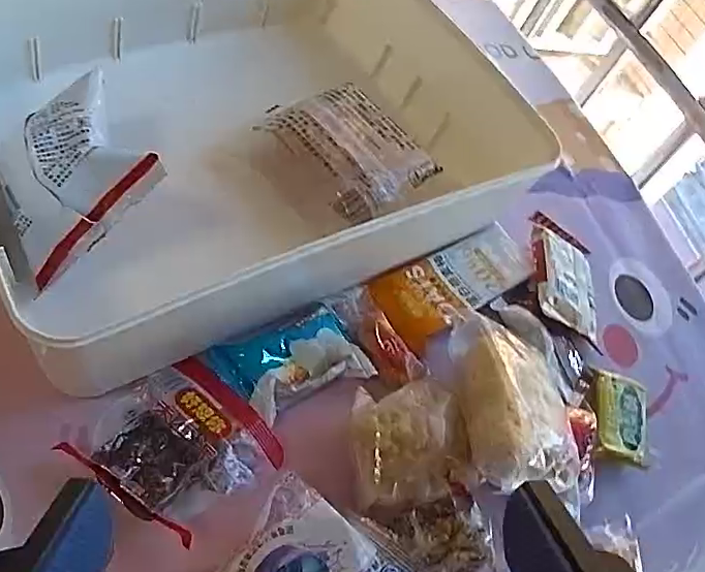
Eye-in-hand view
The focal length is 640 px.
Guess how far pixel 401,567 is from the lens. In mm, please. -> approx. 266mm
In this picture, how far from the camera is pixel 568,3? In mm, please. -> approx. 659mm
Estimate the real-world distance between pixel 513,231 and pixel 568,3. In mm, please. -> approx. 386mm
